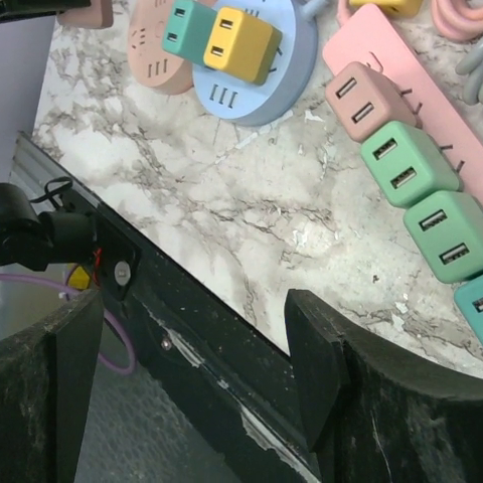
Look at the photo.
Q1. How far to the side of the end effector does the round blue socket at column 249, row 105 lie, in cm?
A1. right: 3.5

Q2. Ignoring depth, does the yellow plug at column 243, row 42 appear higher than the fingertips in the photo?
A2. yes

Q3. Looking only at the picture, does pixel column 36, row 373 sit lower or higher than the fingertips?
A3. lower

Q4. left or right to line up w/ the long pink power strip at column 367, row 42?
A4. right

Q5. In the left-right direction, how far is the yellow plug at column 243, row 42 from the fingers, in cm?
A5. right: 2.8

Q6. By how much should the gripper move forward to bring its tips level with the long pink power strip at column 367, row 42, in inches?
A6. 7.4

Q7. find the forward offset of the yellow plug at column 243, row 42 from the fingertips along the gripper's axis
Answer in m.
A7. 0.210

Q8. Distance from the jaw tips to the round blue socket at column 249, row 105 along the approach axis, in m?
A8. 0.216

